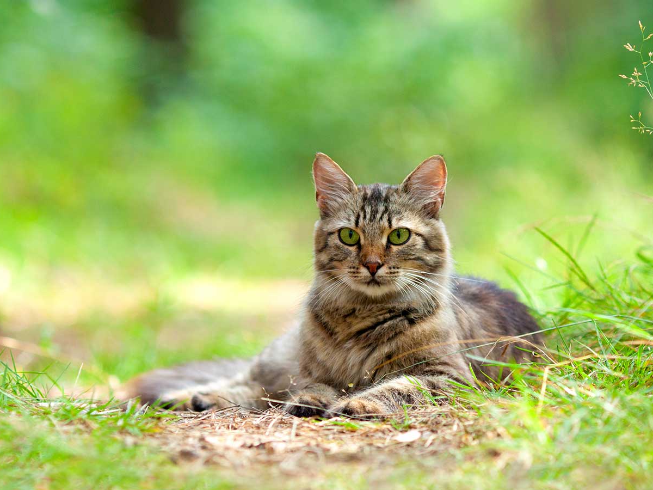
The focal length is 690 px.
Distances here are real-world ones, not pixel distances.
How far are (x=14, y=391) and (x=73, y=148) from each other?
6.43 metres

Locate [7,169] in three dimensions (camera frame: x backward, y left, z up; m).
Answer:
(-7.70, 3.57, 0.84)

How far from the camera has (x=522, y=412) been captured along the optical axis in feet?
7.25

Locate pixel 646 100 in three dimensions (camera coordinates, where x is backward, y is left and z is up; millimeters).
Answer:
(-8406, -3857, 1740)

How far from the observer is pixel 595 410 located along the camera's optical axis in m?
2.29

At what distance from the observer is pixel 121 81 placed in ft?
34.3

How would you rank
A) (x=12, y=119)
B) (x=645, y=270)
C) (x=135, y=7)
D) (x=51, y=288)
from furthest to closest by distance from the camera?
(x=135, y=7), (x=12, y=119), (x=51, y=288), (x=645, y=270)

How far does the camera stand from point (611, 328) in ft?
10.7

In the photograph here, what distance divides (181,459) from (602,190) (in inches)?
211

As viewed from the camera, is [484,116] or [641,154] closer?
[641,154]

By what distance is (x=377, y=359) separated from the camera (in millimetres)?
3100

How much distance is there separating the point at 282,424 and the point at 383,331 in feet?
2.18

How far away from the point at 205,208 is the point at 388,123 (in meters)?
3.03

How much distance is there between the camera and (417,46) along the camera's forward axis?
1134 centimetres

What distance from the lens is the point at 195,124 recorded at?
11.6m

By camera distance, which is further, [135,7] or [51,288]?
[135,7]

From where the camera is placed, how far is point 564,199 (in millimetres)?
7557

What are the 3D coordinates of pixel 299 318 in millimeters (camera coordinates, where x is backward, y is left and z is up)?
(-3627, 141, -386)

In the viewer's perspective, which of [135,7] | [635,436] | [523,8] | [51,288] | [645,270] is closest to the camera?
[635,436]

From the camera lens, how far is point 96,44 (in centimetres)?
994

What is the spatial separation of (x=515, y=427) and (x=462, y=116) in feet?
29.7

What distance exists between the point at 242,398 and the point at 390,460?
1506mm

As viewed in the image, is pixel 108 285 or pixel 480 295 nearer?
pixel 480 295
